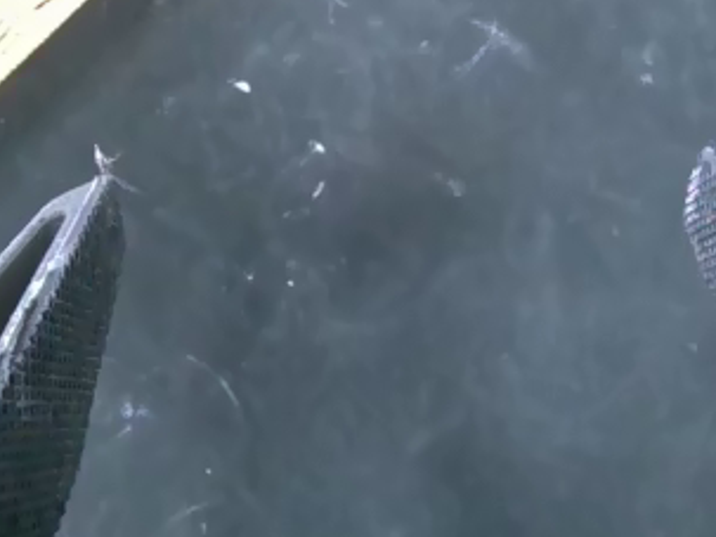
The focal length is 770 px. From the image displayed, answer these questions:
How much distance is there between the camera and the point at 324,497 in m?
0.235

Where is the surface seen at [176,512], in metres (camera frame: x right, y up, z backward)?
(-0.055, -0.073, -0.233)

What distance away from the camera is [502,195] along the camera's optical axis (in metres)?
0.264

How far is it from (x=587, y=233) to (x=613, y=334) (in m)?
0.035

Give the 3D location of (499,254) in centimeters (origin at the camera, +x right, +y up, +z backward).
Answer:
(4.8, 0.5, -25.8)

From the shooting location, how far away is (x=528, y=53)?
280mm

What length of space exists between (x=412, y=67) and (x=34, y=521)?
0.220 metres

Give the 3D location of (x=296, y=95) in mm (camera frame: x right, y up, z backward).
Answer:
(-22, 62, -270)

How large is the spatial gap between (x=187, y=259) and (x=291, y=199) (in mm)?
40

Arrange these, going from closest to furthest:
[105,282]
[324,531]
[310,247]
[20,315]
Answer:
[20,315] < [105,282] < [324,531] < [310,247]

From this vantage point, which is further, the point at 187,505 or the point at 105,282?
the point at 187,505

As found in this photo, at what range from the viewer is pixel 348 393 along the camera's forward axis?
244 mm

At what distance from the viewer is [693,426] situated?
0.809 ft

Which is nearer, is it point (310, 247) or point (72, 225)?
point (72, 225)

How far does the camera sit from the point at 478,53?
27.9cm

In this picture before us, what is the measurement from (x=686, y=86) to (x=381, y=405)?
0.535 ft

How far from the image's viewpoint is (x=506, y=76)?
277mm

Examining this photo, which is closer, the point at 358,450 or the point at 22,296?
the point at 22,296

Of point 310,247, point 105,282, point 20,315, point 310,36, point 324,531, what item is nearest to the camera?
point 20,315

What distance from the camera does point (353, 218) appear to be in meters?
0.259

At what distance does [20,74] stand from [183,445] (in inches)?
5.70

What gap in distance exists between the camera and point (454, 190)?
10.38 inches

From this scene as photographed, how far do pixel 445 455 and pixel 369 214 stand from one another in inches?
3.22
